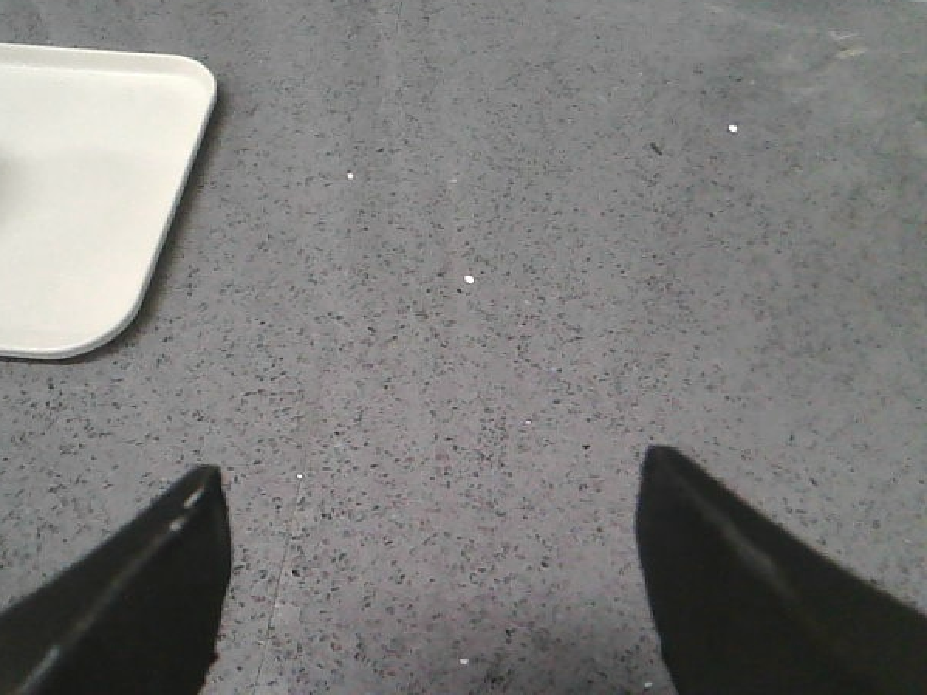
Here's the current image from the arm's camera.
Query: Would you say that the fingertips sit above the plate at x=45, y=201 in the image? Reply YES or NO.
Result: NO.
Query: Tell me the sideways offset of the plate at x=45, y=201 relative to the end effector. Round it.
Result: 21cm left, more or less.
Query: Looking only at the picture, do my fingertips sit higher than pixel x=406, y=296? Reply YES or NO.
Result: NO.
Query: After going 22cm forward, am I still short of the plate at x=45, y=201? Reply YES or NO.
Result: YES
